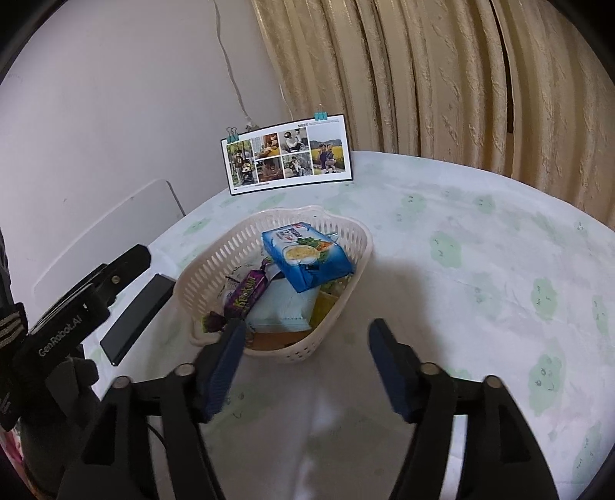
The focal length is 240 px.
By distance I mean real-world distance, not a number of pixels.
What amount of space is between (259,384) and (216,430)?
6.2 centimetres

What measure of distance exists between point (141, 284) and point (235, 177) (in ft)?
1.048

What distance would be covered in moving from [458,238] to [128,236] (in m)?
1.030

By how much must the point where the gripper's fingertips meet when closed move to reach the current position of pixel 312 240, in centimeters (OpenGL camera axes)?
(0.4, 5.4, -6.3)

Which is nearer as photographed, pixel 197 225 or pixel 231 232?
pixel 231 232

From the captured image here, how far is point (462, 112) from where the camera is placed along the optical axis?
58.3cm

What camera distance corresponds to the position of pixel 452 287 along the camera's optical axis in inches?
8.69

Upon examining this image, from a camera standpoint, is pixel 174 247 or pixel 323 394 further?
pixel 174 247

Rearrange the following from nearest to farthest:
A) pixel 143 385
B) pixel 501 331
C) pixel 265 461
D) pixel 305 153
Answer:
pixel 143 385, pixel 265 461, pixel 501 331, pixel 305 153

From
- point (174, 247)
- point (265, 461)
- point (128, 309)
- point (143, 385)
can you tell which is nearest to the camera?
point (143, 385)

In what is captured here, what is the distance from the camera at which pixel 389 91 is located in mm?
680

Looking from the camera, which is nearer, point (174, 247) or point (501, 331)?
point (501, 331)

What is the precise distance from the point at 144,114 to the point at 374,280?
98.6 centimetres

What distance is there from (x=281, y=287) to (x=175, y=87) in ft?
3.321

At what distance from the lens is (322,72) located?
79.4 cm

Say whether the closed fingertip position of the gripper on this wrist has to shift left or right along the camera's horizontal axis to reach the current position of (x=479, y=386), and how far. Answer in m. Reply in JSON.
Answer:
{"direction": "right", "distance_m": 0.063}

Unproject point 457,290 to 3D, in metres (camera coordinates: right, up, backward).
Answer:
(0.164, -0.031, -0.217)

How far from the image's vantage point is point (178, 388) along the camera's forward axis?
62mm

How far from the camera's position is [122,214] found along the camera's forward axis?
0.698 m

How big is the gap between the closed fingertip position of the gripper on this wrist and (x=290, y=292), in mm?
49

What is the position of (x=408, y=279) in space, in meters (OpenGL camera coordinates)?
(0.114, -0.020, -0.245)

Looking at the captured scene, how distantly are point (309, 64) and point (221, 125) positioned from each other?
1.657ft

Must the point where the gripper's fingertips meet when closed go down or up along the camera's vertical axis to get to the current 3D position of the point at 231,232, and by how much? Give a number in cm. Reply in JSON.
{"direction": "up", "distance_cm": 7.0}

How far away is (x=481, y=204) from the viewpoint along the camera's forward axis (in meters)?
0.315

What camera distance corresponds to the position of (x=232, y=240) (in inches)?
10.43

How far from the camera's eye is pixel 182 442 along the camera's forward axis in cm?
4.2

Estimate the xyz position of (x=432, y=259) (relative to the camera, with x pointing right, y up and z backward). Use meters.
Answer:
(0.154, 0.002, -0.257)
